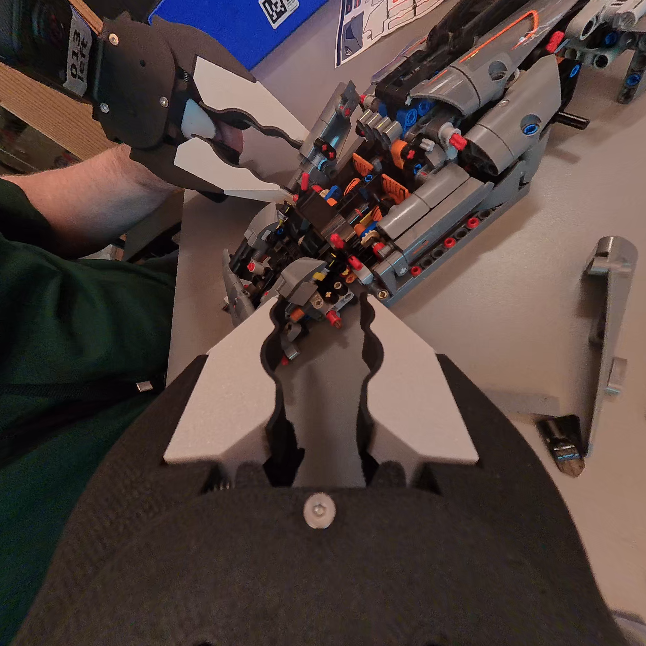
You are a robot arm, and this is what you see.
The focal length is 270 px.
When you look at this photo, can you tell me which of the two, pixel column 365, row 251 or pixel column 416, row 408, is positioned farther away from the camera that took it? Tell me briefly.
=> Probably pixel column 365, row 251.
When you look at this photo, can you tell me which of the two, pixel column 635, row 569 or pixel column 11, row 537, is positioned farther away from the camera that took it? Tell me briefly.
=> Probably pixel column 11, row 537.
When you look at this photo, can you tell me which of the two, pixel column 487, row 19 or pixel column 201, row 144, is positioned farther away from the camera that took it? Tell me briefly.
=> Probably pixel column 201, row 144.
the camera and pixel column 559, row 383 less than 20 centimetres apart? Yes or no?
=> yes
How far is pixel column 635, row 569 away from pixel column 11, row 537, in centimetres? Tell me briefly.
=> Approximately 30.5 centimetres.
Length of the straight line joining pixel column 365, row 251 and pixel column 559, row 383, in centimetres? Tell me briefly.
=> About 11.2 centimetres apart.
